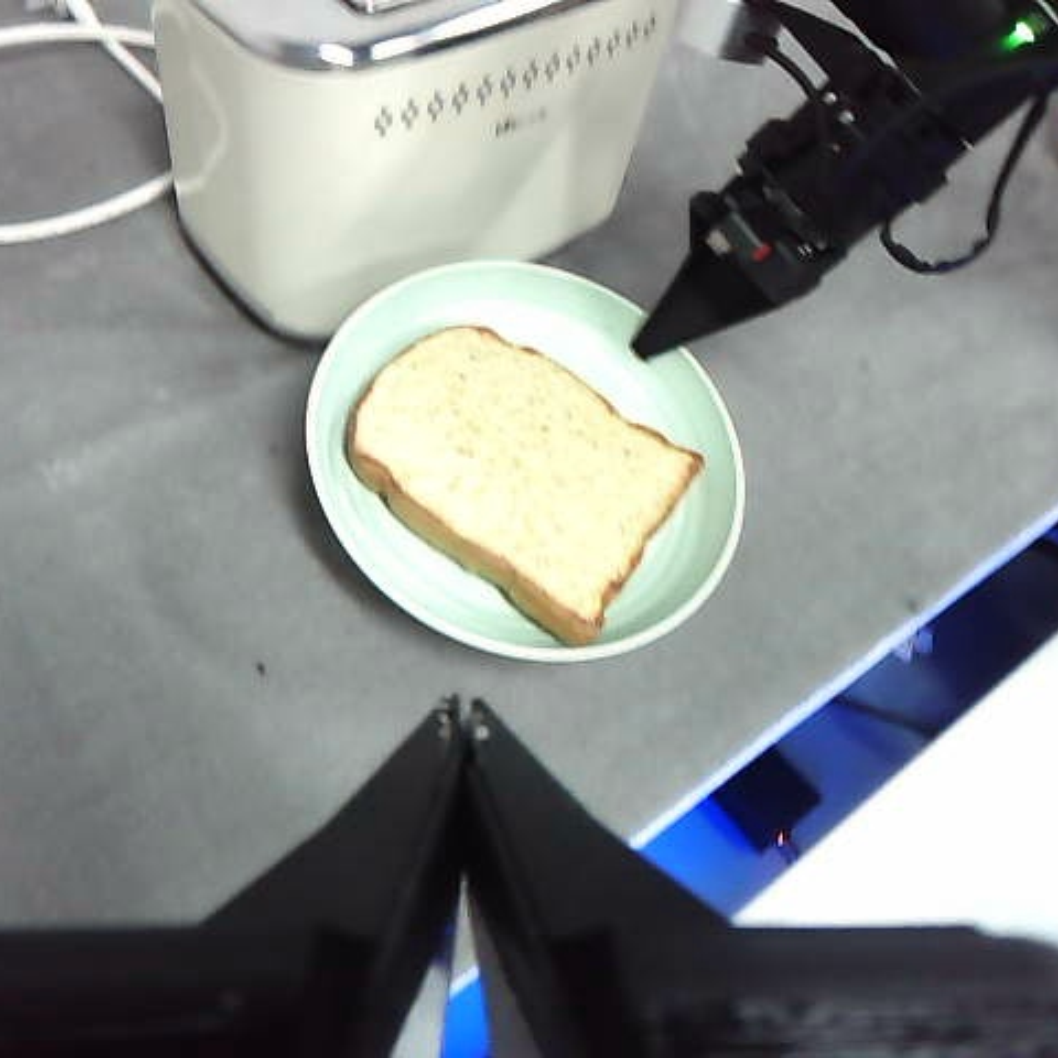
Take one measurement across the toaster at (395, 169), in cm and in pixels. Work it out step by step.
Physical size ≈ 24.8 cm
Edge pixels: (173, 169), (627, 169)
Size in pixels = 627 − 173 = 454 px
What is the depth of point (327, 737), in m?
0.431
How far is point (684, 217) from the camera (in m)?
0.638
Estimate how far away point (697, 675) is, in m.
0.466
